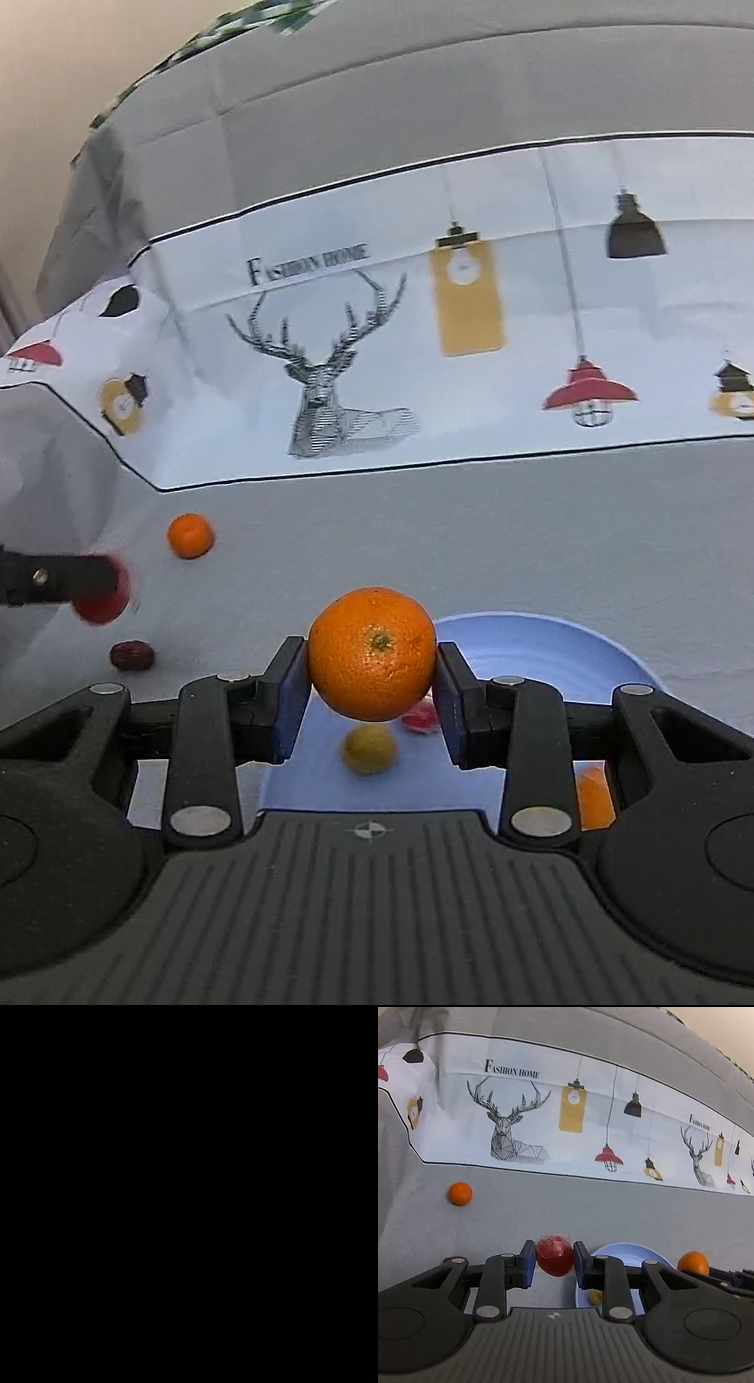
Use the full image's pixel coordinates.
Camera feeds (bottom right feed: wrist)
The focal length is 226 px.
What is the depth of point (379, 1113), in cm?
22.9
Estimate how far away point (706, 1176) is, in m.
0.658
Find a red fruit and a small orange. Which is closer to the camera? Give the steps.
Red fruit: at (555, 1259), depth: about 13.4 cm
Small orange: at (460, 1194), depth: about 31.6 cm
Comparison: 13.4 < 31.6
Closer: red fruit
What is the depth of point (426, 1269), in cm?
24.0
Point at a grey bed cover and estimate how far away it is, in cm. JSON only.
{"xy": [532, 1207], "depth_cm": 37.3}
